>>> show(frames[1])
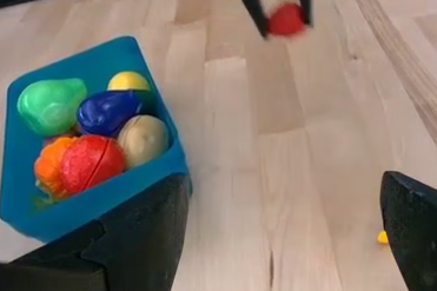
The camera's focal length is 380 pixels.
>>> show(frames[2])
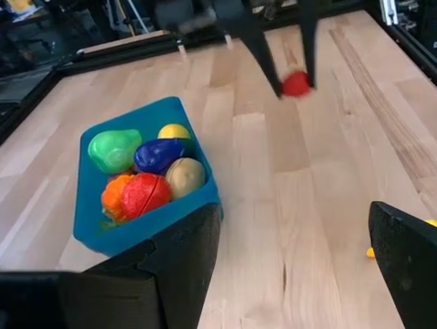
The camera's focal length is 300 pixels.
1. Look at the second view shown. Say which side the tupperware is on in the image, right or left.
left
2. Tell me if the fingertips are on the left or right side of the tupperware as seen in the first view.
right
